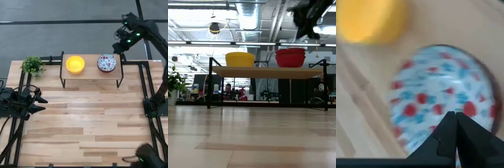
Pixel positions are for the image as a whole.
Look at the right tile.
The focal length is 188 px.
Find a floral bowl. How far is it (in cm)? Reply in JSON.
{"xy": [442, 101], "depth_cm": 22.8}
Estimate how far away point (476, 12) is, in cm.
25.0
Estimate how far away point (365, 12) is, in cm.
30.8
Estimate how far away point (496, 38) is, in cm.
23.7
